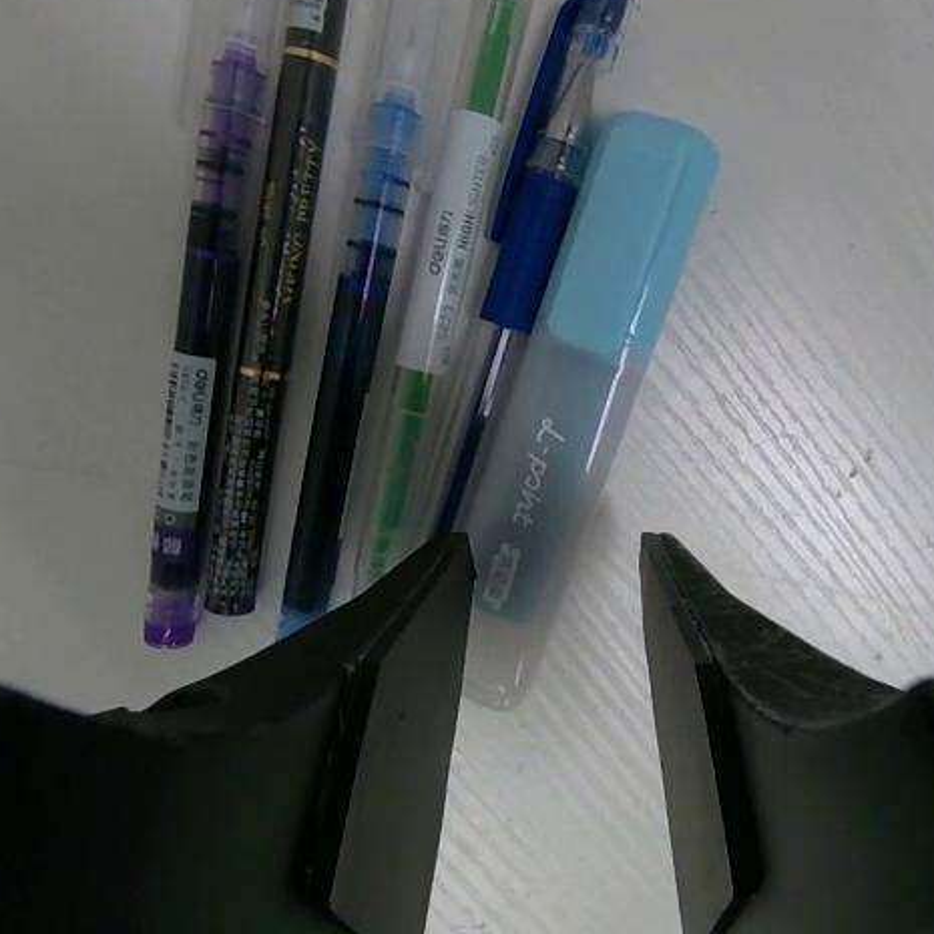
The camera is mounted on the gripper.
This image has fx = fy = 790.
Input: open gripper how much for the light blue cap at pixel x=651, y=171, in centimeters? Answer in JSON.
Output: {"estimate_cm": 2.3}
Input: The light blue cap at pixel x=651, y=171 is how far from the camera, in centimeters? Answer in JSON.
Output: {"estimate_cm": 14.8}
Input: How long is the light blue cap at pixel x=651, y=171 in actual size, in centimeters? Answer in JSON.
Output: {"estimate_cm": 4.6}
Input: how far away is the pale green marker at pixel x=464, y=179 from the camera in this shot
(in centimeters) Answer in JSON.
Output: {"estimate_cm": 15.0}
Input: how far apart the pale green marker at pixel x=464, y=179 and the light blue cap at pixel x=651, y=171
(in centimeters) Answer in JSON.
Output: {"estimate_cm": 3.6}
